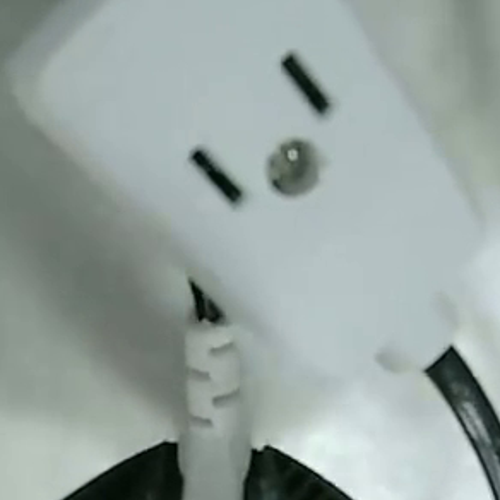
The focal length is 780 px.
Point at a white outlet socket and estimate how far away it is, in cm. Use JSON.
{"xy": [252, 161], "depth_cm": 7.5}
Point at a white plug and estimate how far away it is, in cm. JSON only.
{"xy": [208, 369], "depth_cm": 10.9}
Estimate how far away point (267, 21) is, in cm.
6.9
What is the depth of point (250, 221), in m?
0.077
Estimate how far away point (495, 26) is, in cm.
9.1
